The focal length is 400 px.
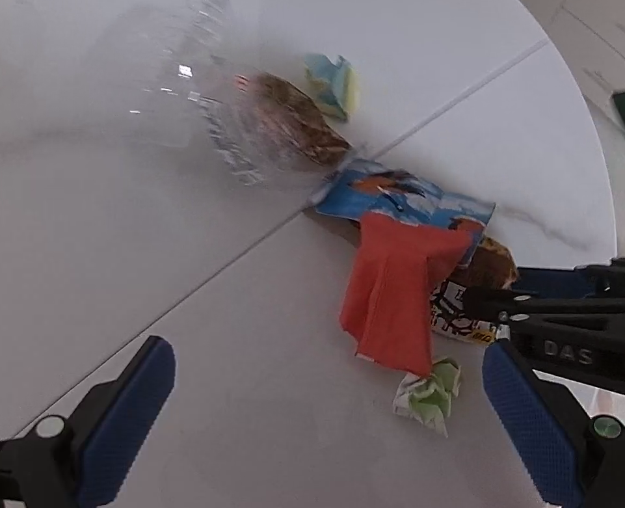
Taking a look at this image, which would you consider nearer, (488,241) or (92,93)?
(488,241)

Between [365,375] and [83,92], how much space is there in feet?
0.95

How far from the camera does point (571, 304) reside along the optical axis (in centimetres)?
12.8

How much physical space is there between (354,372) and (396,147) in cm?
15.2

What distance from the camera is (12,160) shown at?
0.23m

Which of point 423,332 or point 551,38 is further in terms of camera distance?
point 551,38

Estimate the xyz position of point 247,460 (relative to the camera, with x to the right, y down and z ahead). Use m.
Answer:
(-0.033, 0.102, 0.177)

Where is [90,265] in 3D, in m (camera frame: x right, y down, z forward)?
(-0.130, 0.007, 0.208)

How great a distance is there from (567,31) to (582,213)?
166.9 centimetres

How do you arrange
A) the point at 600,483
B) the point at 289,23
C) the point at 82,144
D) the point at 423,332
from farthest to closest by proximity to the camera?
the point at 289,23, the point at 82,144, the point at 423,332, the point at 600,483

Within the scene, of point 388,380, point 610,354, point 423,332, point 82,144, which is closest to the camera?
point 610,354

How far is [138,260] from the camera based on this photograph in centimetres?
21.3

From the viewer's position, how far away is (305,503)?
170 mm

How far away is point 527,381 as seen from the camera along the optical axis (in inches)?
3.39

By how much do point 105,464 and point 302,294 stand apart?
15.2cm

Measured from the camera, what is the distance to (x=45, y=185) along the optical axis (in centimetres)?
22.6

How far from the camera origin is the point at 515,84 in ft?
1.03

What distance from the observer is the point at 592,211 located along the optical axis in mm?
262

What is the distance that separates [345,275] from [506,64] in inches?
11.07

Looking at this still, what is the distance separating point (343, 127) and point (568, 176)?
0.19m

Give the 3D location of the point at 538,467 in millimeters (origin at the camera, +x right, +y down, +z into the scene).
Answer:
(52, 50, 72)

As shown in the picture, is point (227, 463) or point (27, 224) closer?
point (227, 463)

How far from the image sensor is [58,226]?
0.21 meters
